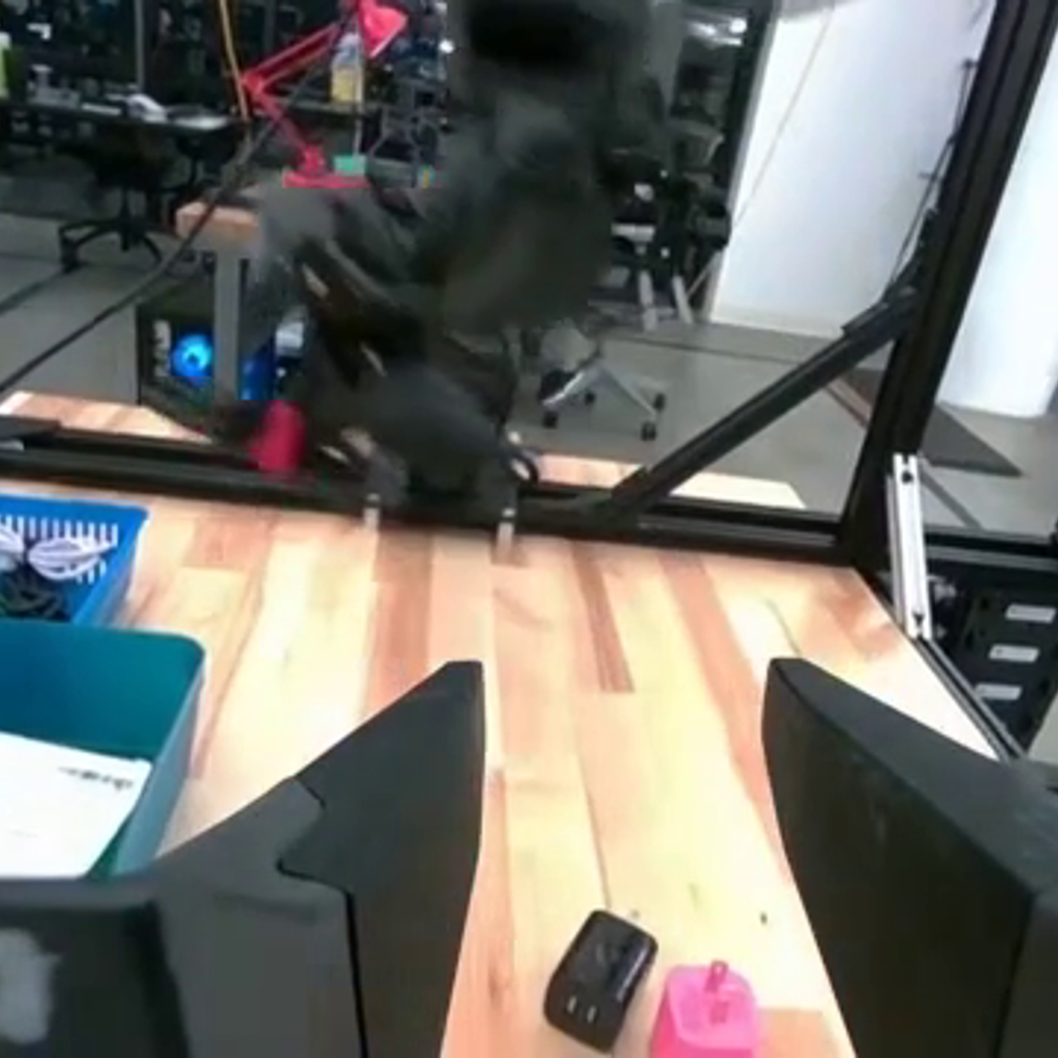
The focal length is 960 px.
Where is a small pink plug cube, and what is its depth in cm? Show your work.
Pixel: (695, 1009)
Edge pixels: (659, 1009), (756, 1009)
Size in pixels = 756 − 659 = 97 px
Real size ≈ 3.6 cm
Distance from the camera = focal length × real size ÷ size in pixels = 960 × 3.6 ÷ 97 = 35.6 cm
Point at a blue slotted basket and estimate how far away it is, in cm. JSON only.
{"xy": [80, 515], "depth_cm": 60.3}
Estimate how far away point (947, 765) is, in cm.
7.8
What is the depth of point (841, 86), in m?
4.33
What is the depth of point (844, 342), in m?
0.75
